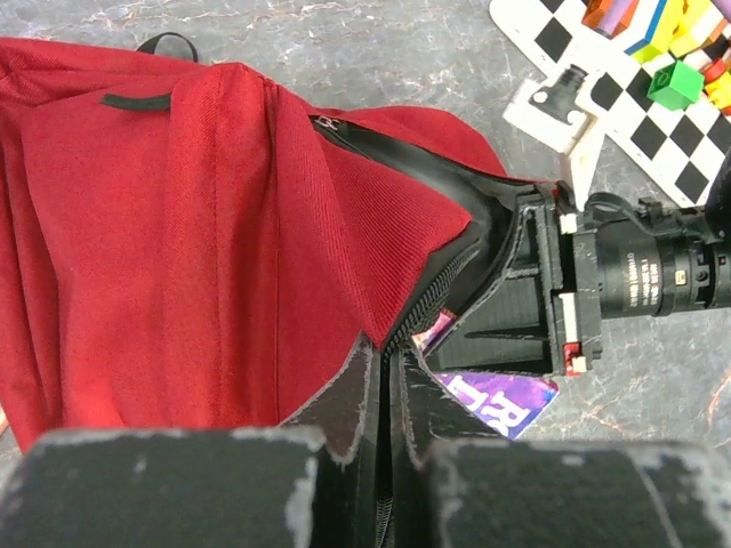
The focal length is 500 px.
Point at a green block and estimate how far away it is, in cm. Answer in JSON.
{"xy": [673, 90], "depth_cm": 51.3}
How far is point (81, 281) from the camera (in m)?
0.31
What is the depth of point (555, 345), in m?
0.27
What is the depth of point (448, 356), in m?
0.29
